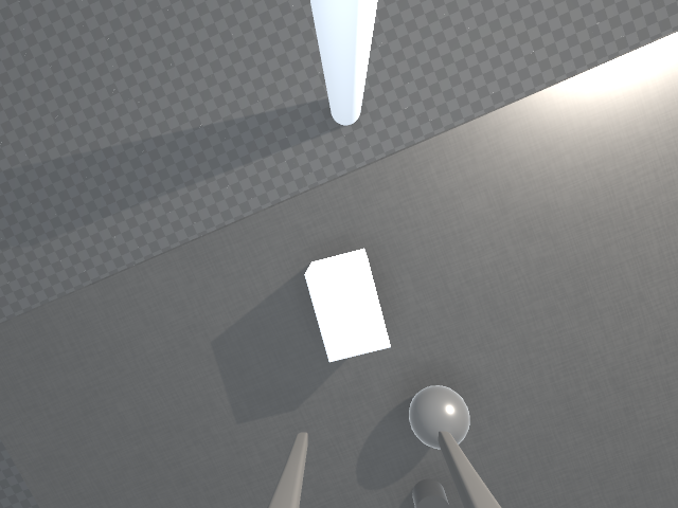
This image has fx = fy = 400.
Prompt: Compute the depth of the ball at (439, 415) in camera coordinates.
[A] 8.5 inches
[B] 16.7 inches
Response: [B] 16.7 inches

Prompt: Is the cap at (429, 494) more than 36 inches from where the picture was taken?
[A] Yes
[B] No
Response: [B] No

Prompt: Between the box at (346, 305) and the spot at pixel (269, 409), what's closest to the camera?
[A] the box at (346, 305)
[B] the spot at pixel (269, 409)
Response: [A] the box at (346, 305)

Prompt: Find the depth of the spot at pixel (120, 11).
[A] 27.1 inches
[B] 46.9 inches
Response: [B] 46.9 inches

Prompt: how far away is the cap at (429, 494) from the box at (346, 305)
[A] 10.5 inches
[B] 4.5 inches
[C] 6.8 inches
[D] 2.9 inches
Response: [A] 10.5 inches

